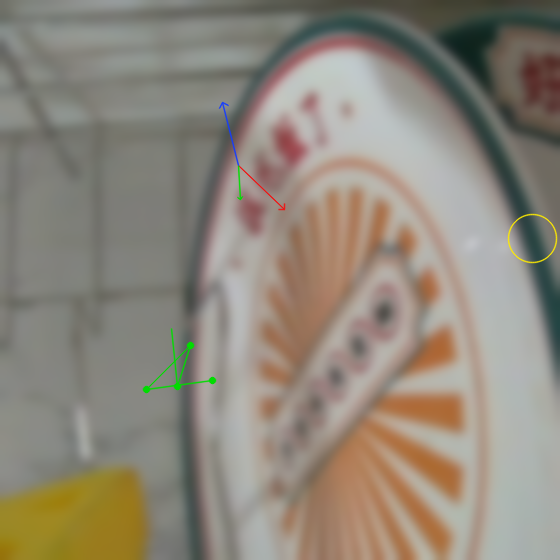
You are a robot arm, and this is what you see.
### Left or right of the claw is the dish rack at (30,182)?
left

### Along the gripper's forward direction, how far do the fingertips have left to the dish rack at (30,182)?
179 mm

